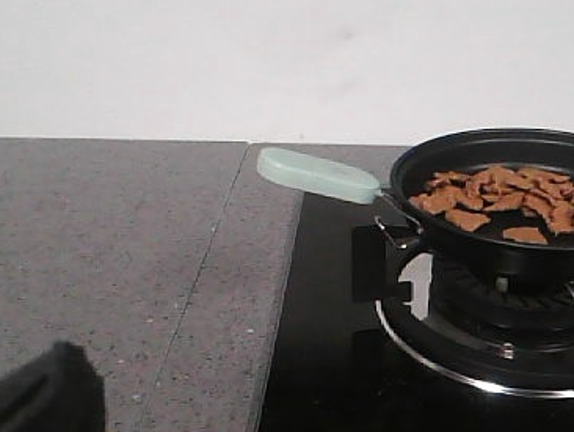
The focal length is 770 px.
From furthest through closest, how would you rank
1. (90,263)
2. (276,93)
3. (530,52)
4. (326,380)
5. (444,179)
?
(276,93), (530,52), (90,263), (444,179), (326,380)

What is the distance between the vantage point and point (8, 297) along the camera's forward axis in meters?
0.504

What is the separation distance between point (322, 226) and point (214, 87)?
0.671 feet

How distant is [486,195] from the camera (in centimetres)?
45.0

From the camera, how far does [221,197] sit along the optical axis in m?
0.623

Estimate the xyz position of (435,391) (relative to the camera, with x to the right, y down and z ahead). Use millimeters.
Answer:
(78, 92, 396)

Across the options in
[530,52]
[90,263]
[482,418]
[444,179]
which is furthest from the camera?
[530,52]

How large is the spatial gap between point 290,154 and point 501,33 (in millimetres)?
338

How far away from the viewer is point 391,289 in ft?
1.474

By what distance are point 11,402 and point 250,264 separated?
443mm

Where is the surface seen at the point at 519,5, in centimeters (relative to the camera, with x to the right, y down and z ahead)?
(19.7, -17.8, 64.0)

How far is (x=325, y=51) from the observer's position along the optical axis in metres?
0.678

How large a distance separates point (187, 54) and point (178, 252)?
0.221 metres

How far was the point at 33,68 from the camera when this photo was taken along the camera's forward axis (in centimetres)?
71.3

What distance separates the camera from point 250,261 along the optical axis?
0.533m

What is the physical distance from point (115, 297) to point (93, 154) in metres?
0.239

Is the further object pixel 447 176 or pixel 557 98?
pixel 557 98

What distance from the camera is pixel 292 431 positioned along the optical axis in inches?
14.94

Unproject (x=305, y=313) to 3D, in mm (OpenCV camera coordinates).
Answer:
(11, 59, 469)

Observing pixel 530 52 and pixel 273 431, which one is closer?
pixel 273 431

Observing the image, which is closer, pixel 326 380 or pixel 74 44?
pixel 326 380

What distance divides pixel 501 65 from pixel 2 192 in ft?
1.401

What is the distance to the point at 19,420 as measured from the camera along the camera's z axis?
0.280ft
